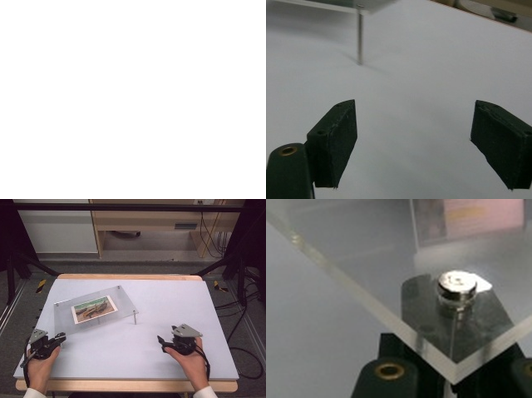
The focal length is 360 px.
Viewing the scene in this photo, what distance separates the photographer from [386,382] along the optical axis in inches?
2.75

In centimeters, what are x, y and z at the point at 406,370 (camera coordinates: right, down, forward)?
(0.2, 1.5, 7.3)

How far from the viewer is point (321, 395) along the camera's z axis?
130mm

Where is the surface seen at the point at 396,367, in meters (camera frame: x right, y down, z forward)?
(0.000, 0.014, 0.075)

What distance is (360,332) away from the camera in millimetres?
150

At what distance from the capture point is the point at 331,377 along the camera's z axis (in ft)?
0.44

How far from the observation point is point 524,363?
7.4 centimetres

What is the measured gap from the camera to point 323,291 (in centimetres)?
16.1

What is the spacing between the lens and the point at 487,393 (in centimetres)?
7.9

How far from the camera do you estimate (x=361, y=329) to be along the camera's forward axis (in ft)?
0.50

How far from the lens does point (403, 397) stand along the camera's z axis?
2.57 inches
